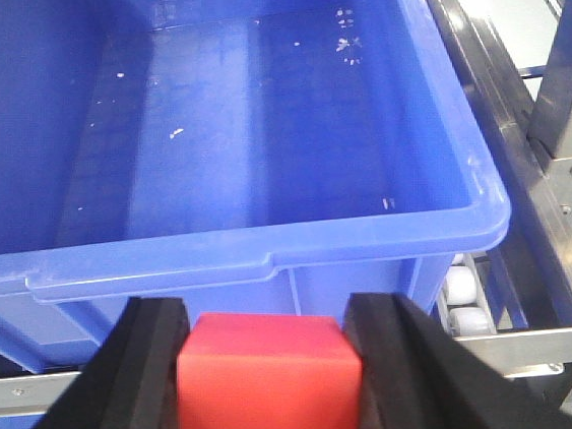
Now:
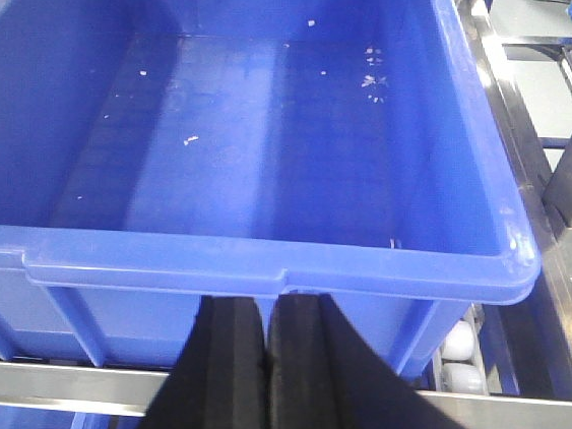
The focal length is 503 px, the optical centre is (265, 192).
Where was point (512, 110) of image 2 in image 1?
[489, 48]
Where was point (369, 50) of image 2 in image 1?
[339, 12]
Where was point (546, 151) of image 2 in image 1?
[530, 83]
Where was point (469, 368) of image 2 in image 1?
[475, 310]
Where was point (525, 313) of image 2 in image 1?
[523, 248]
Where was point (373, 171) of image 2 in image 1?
[358, 134]
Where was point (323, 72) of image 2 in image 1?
[297, 43]
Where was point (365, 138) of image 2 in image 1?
[346, 103]
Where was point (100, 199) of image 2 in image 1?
[100, 207]
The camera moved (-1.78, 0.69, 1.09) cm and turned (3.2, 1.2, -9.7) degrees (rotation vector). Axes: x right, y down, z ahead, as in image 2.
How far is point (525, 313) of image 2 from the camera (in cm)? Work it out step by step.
Same point in image 1: (523, 248)
Lens distortion: small
With the camera's turn undone = (523, 248) rotated by (-3.2, -1.2, 9.7) degrees = (497, 318)
Shift in x = 497 - 525 = -28 px
Pixels from centre = 497 - 265 = 232 px
Depth = (focal length × move right - pixels from centre × move ahead) / shift = (503 × (-1.78) - 232 × 1.09) / (-28) = (-895.34 - 252.88) / (-28) = -1148.22 / (-28) = 41.0 cm
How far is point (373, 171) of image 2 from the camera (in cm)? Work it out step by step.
Same point in image 1: (358, 134)
Lens distortion: small
With the camera's turn undone = (358, 134) rotated by (-3.2, -1.2, 9.7) degrees = (353, 178)
Shift in x = 353 - 373 = -20 px
Pixels from centre = 353 - 265 = 88 px
Depth = (focal length × move right - pixels from centre × move ahead) / shift = (503 × (-1.78) - 88 × 1.09) / (-20) = (-895.34 - 95.92) / (-20) = -991.26 / (-20) = 49.6 cm
